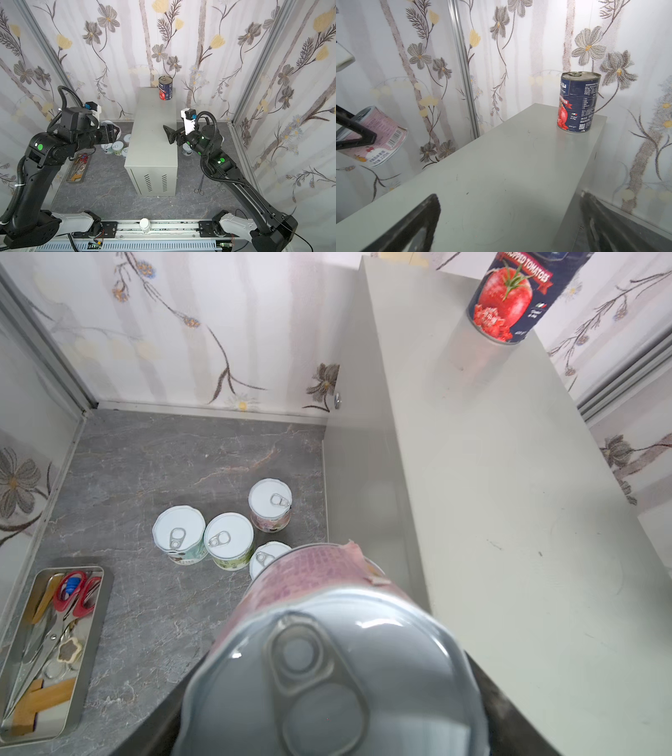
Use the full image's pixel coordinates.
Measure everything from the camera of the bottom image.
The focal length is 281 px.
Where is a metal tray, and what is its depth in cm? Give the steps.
Location: (47, 657)
Endpoints: (11, 647), (91, 672)
Size in the image = √((91 - 11)² + (672 - 647)²) = 84 px
Actual size ≈ 11.1 cm
Depth = focal length · actual size / size in the image = 281 · 11.1 / 84 = 37.1 cm
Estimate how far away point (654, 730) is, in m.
0.165
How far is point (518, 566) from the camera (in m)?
0.194
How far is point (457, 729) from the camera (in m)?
0.069
